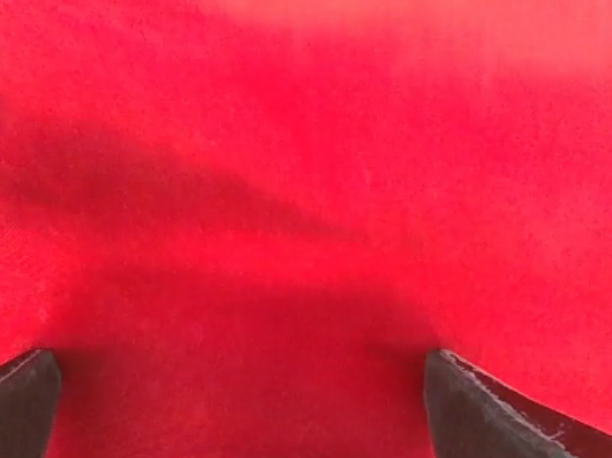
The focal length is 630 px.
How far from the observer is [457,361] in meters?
0.135

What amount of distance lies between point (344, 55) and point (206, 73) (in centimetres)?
3.0

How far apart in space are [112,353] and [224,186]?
0.157 feet

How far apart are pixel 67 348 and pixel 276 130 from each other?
0.070m

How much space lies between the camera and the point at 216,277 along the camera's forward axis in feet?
0.472

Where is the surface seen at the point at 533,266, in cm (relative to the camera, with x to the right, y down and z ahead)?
(5.4, 0.9, 15.2)

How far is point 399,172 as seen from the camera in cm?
14.4

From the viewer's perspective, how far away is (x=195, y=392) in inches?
5.82

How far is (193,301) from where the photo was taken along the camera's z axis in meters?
0.145

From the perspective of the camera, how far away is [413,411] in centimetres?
15.4

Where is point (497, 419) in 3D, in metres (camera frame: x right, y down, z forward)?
(0.031, 0.031, 0.102)

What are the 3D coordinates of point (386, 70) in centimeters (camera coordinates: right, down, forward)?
(1.7, -3.5, 14.1)

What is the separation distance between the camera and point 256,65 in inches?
5.47

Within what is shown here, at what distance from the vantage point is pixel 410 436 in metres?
0.155

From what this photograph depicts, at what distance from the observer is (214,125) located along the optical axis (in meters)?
0.136

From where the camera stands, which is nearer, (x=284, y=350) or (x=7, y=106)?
(x=7, y=106)

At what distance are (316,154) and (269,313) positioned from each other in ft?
0.125

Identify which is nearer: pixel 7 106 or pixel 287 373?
pixel 7 106

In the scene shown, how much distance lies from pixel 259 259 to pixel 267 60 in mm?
44

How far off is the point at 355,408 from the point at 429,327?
27 mm

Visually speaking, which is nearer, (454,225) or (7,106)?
(7,106)
